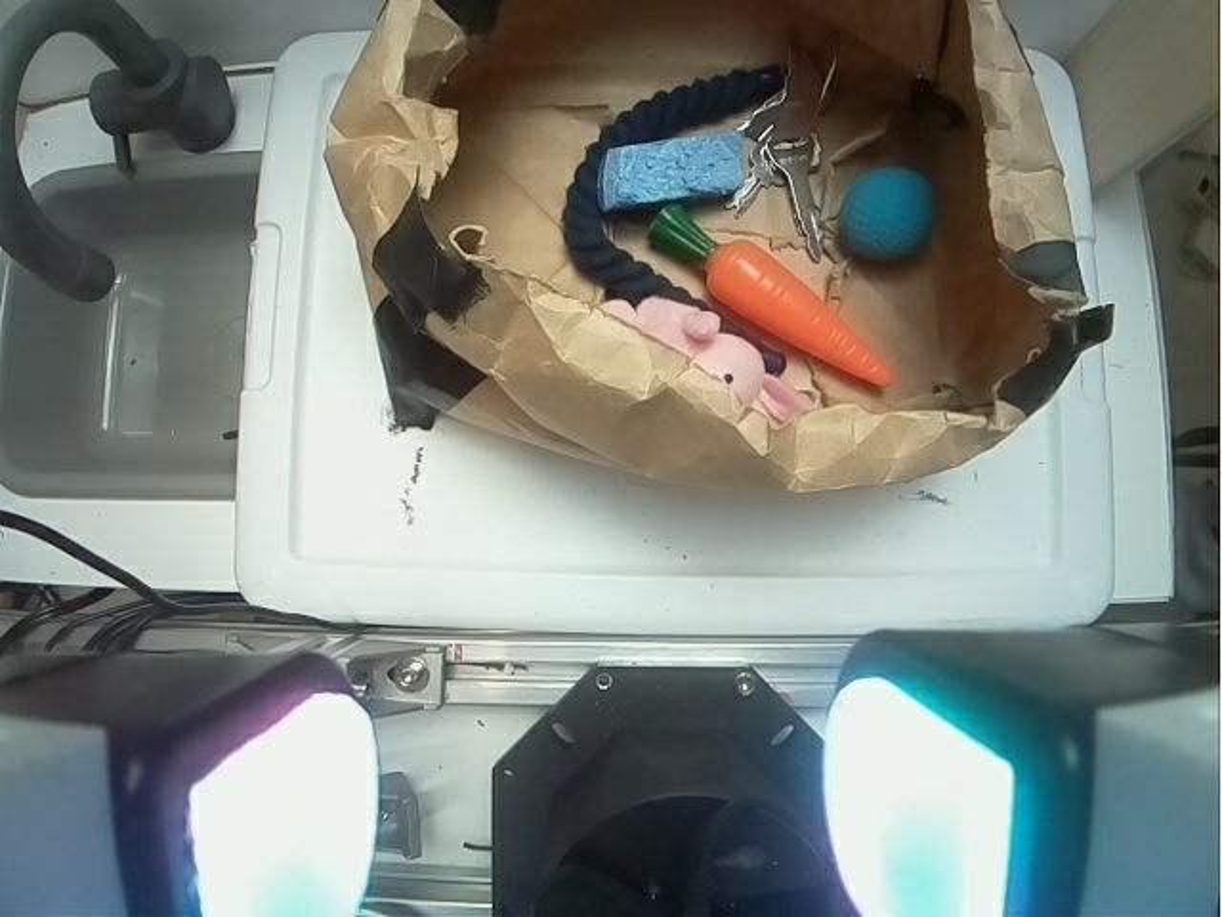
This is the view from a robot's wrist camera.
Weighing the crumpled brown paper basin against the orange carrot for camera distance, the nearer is the crumpled brown paper basin.
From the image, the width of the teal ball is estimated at 41 mm.
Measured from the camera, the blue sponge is 274 mm away.
